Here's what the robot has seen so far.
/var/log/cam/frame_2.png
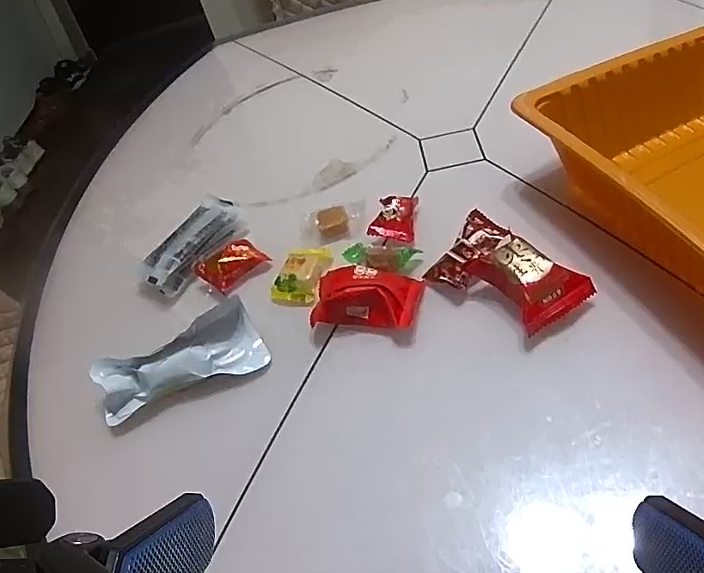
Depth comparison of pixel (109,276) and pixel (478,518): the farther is pixel (109,276).
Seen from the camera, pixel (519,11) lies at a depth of 649 millimeters.
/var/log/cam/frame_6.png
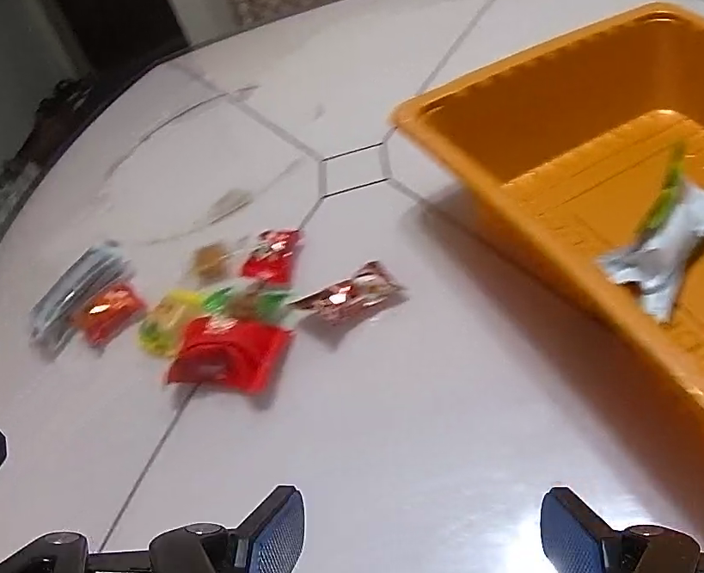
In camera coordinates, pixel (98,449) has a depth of 340 millimeters.
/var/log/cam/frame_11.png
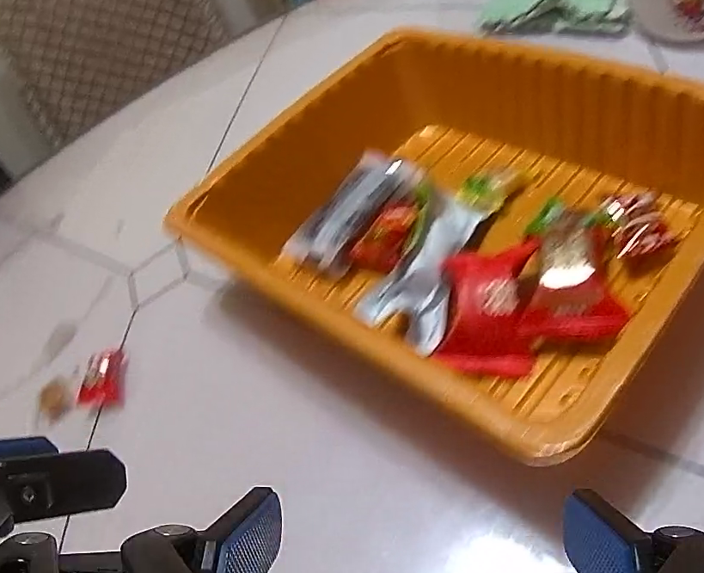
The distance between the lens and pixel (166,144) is 600 millimeters.
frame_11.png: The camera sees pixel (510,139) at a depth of 395 millimeters.
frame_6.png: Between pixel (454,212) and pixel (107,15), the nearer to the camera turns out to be pixel (454,212).
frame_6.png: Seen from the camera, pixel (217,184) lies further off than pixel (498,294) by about 163 millimeters.
